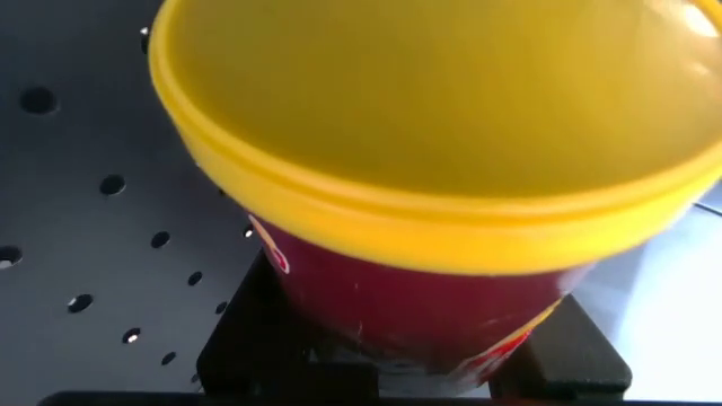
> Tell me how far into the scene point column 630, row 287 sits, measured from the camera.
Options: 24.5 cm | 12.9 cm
24.5 cm
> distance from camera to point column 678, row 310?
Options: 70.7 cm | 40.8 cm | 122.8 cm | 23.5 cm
23.5 cm
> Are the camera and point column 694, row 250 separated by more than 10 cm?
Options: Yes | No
Yes
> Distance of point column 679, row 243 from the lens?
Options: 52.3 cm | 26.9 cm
26.9 cm
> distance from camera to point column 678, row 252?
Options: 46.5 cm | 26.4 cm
26.4 cm
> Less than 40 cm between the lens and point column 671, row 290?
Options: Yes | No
Yes
